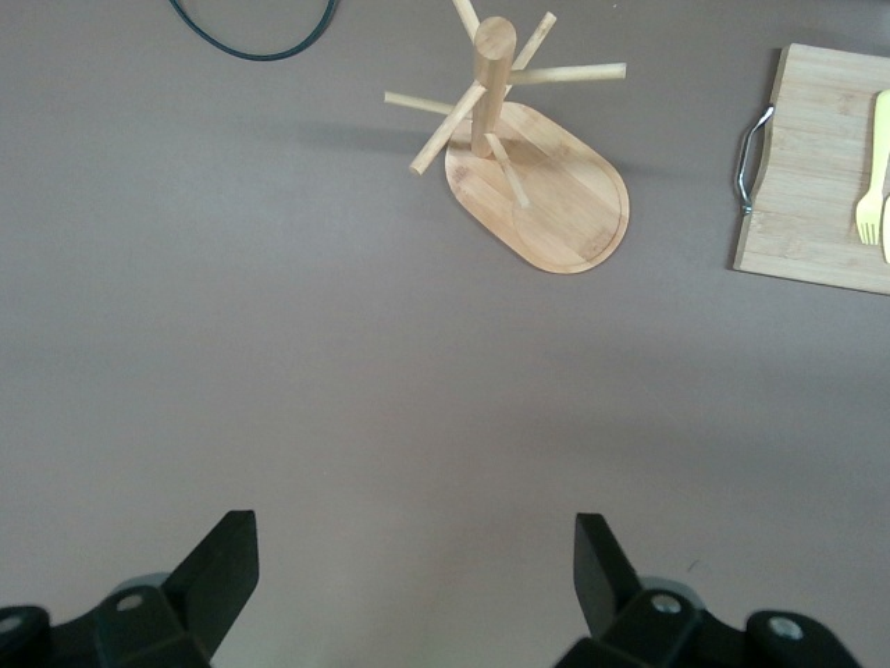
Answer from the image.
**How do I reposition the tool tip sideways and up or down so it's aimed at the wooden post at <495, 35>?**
right by 3.7 cm and up by 22.6 cm

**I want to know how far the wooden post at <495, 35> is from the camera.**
31.3 cm

